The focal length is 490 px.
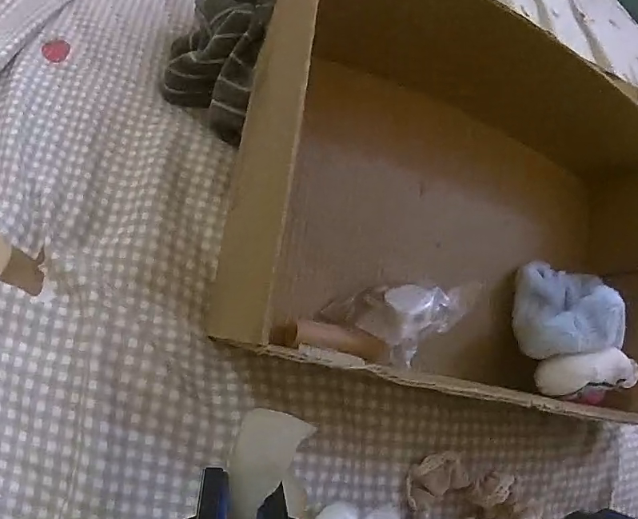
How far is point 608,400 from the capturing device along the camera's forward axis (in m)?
0.304

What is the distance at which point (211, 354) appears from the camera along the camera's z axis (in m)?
0.218

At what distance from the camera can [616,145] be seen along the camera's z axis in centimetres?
30.0

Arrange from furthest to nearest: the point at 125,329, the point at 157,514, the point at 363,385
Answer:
1. the point at 363,385
2. the point at 125,329
3. the point at 157,514

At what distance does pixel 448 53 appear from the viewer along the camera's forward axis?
260mm

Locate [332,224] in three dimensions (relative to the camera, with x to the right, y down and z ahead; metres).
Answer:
(0.008, -0.020, 0.273)

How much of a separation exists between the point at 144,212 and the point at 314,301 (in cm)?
10.1

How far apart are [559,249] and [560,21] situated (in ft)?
2.046

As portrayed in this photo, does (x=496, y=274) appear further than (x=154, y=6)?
No

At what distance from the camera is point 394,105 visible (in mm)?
301

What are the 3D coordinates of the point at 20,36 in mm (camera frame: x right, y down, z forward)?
(-192, -165, 270)

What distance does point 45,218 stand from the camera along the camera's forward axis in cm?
22.3

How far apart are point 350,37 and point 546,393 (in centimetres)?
23.1

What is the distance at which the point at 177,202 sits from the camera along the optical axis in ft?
0.842

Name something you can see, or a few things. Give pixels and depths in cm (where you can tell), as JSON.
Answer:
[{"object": "open cardboard box", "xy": [277, 151]}, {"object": "beige scrunchie", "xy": [475, 513], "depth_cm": 21.9}, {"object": "dark striped cloth", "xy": [225, 41], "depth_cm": 28.1}, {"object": "clear bag", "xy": [404, 310]}, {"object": "blue plush toy", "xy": [567, 320], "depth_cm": 26.2}]

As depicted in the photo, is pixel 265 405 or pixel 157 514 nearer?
pixel 157 514

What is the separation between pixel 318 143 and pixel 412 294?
0.329 ft

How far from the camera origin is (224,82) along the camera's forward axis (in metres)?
0.281
